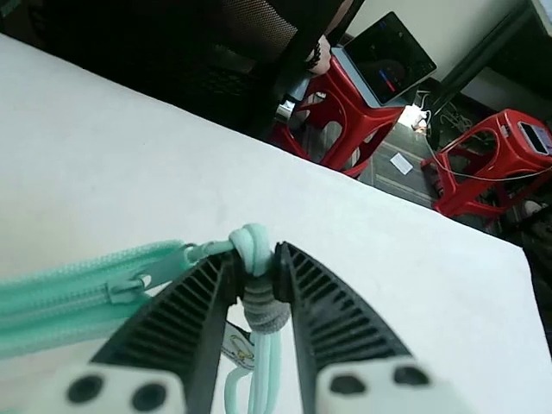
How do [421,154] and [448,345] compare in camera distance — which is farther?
[421,154]

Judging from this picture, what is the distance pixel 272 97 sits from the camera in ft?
2.236

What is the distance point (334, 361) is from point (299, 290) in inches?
1.30

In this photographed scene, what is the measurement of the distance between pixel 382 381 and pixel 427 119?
2.527m

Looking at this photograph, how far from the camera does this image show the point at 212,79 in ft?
2.189

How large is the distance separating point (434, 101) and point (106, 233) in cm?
242.0

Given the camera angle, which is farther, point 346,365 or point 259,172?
point 259,172

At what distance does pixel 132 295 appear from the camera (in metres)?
0.172

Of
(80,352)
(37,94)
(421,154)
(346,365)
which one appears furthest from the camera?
(421,154)

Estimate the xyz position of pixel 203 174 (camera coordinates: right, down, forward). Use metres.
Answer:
(-0.099, -0.039, 0.469)

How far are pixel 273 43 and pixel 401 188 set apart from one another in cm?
146.9

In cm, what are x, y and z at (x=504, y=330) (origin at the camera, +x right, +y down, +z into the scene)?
(29.0, 16.3, 51.6)

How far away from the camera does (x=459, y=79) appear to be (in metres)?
2.270

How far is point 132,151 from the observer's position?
448 mm

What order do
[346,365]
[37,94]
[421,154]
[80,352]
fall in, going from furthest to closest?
[421,154], [37,94], [80,352], [346,365]

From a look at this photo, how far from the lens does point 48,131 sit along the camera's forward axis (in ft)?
1.384

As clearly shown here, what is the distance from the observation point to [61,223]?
1.204 feet

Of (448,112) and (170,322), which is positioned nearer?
(170,322)

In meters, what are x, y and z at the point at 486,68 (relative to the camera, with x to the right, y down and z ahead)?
(1.181, -0.815, 2.291)

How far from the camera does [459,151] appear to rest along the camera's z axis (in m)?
2.030

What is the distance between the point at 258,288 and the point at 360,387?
7.0 centimetres

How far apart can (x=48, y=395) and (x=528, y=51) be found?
260.0 cm

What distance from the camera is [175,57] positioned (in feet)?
2.089
